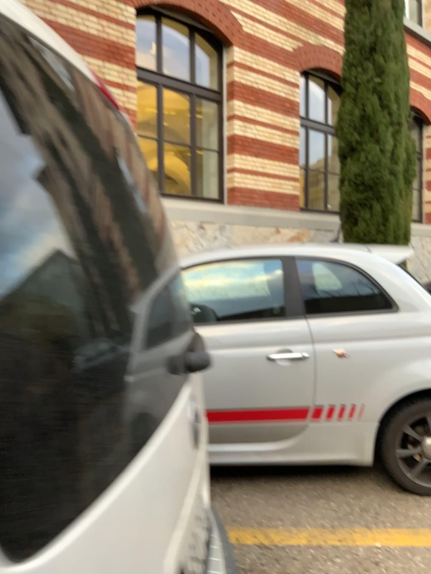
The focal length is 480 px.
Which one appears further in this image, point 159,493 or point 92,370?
point 159,493

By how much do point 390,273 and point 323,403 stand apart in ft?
2.84

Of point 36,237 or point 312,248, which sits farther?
point 312,248

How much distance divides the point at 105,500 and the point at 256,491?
98.6 inches

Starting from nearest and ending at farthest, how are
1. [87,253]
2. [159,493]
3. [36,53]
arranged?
[87,253]
[36,53]
[159,493]

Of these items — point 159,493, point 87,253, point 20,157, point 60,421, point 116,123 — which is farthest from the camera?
point 116,123

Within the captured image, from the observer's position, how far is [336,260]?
292 cm

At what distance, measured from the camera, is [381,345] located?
2729 millimetres

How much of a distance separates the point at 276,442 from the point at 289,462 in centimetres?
16

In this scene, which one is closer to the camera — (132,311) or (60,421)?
(60,421)

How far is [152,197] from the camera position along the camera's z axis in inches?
40.9

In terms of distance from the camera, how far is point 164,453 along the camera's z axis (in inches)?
30.4

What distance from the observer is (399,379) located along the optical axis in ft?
8.87

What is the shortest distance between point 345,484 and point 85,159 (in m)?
2.71

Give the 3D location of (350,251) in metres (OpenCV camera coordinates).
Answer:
(0.85, -0.19, 3.02)

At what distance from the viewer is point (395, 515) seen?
2.51 m

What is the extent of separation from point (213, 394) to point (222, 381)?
103mm

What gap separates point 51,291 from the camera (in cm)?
50

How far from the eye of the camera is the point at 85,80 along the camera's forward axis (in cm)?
78

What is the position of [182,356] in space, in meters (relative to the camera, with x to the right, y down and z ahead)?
(-0.06, 0.15, 0.94)

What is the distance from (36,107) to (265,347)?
2.32 metres

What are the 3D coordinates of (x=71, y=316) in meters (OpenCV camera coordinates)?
(-0.15, 0.04, 0.50)

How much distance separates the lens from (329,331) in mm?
2760
